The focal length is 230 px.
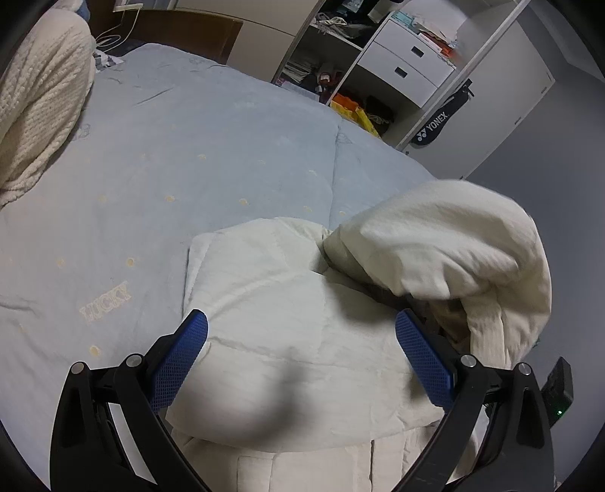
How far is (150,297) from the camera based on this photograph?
0.214m

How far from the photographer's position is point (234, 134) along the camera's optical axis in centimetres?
44.0

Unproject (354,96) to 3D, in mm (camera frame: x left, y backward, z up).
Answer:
(-409, -1500, 1183)

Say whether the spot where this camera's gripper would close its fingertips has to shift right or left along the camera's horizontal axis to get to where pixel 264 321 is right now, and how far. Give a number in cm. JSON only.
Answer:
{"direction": "left", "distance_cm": 3.4}

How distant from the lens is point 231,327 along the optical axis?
0.629 ft

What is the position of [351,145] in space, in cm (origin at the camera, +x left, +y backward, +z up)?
(-15.7, -66.6, 32.2)

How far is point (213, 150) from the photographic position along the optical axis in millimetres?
386

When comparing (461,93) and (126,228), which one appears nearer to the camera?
(126,228)

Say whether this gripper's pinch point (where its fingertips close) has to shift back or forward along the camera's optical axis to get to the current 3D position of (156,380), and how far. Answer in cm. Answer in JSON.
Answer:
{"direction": "back", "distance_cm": 7.1}

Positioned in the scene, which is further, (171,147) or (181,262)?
(171,147)

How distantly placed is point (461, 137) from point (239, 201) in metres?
2.132

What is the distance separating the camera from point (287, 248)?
0.307 m

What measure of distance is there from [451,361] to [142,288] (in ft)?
0.911

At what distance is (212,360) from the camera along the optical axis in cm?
17.5

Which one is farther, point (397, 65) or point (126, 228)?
point (397, 65)

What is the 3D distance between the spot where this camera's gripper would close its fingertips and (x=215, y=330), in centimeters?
10.1

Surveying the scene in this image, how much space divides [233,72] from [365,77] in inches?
49.46

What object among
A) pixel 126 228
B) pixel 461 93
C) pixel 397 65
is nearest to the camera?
pixel 126 228

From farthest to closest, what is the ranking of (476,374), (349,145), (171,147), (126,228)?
(349,145)
(171,147)
(126,228)
(476,374)

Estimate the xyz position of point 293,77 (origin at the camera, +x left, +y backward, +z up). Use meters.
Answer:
(0.054, -1.305, 1.197)

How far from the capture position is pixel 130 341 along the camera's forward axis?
0.582ft

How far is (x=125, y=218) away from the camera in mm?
245

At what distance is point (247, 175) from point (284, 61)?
117.1 cm

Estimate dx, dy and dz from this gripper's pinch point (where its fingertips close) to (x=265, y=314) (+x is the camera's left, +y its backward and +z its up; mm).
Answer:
(34, -81, -28)

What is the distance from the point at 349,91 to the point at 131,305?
1.922 meters

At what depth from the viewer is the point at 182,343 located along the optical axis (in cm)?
8.4

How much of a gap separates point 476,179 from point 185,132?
95.04 inches
